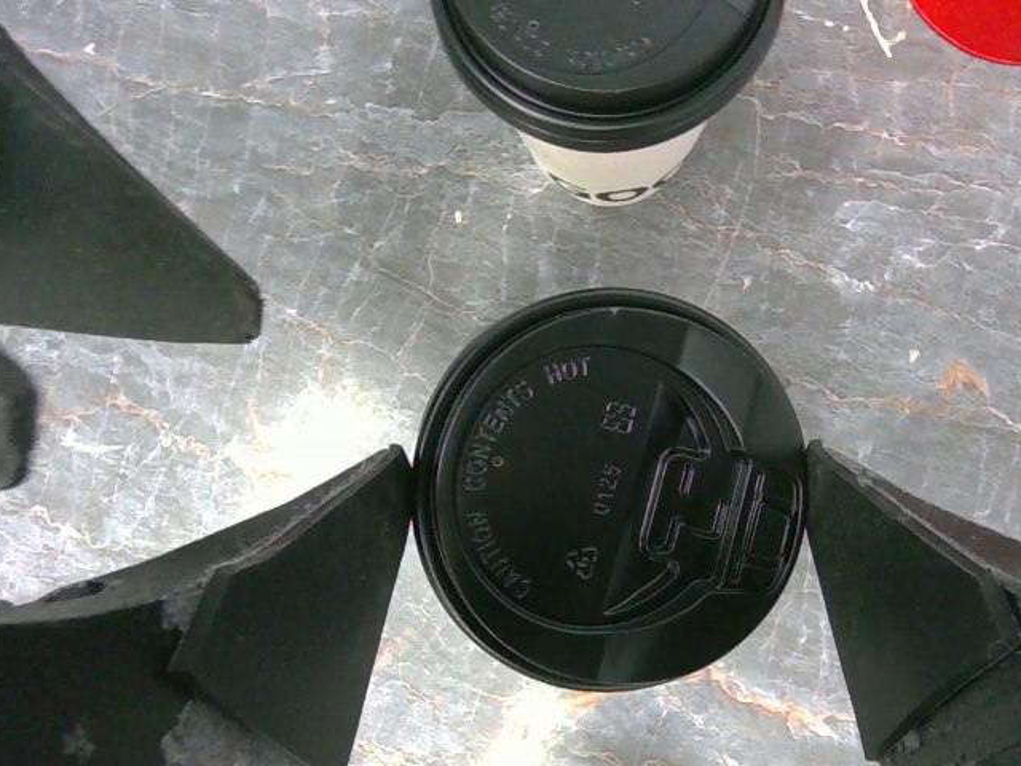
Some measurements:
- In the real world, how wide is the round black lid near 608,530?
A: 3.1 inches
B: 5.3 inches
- A: 3.1 inches
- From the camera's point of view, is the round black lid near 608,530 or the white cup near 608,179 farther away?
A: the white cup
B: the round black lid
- A: the white cup
